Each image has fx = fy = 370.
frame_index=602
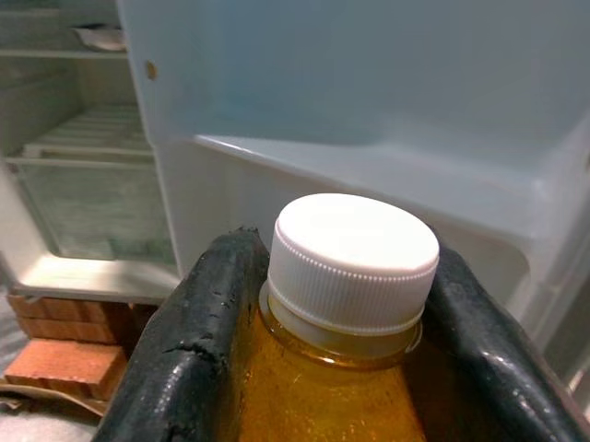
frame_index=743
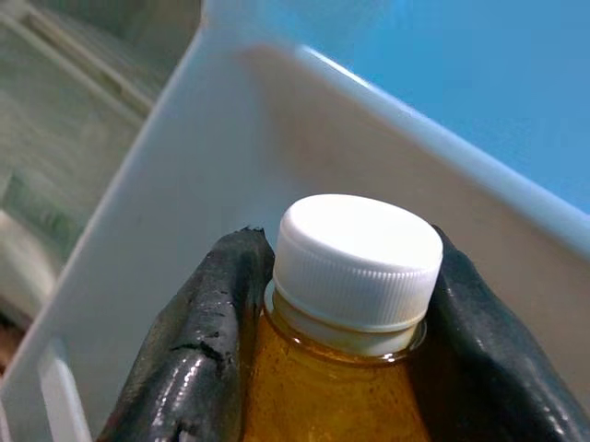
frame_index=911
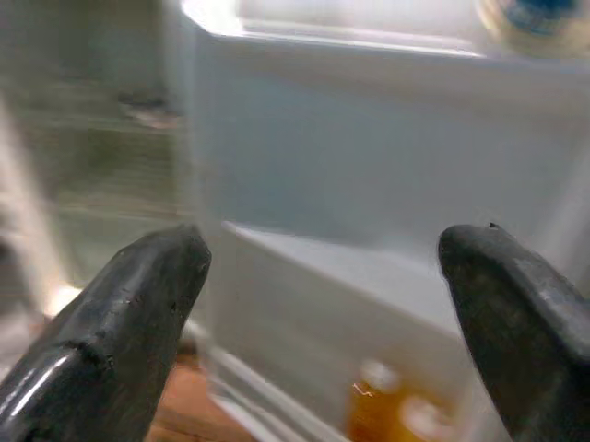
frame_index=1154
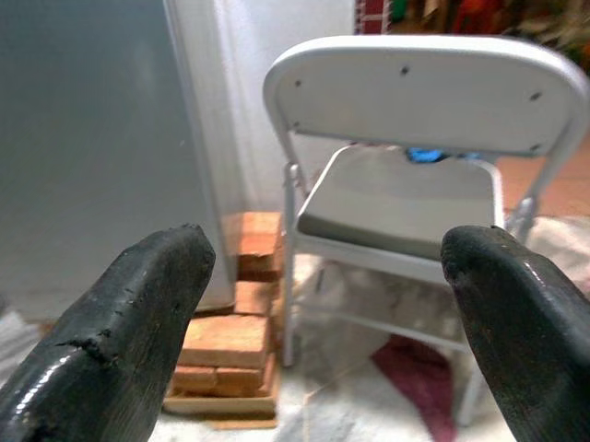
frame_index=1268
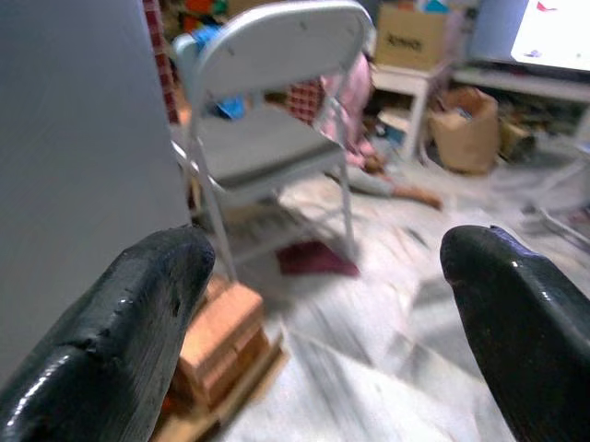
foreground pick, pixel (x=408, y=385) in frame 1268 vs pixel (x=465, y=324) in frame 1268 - pixel (x=465, y=324) in frame 1268
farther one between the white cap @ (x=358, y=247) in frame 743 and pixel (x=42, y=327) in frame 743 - pixel (x=42, y=327) in frame 743
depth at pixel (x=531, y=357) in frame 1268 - 2.6in
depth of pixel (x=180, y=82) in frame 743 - 6.4in
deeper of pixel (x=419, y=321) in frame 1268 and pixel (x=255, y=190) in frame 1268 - pixel (x=419, y=321) in frame 1268
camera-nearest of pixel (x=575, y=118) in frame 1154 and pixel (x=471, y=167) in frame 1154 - pixel (x=575, y=118) in frame 1154
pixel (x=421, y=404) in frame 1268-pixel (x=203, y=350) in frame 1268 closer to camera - pixel (x=203, y=350) in frame 1268
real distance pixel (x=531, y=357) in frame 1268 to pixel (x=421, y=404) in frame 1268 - 36.1in
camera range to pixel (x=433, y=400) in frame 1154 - 32.3in
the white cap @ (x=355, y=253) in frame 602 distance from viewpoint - 2.4in
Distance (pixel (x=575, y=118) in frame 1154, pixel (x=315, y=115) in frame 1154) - 12.7in
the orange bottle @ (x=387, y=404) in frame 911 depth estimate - 17.6in
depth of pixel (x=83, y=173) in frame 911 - 33.9in
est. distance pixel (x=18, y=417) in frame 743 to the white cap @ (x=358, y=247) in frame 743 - 9.6in
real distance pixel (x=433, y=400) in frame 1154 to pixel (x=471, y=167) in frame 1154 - 20.7in
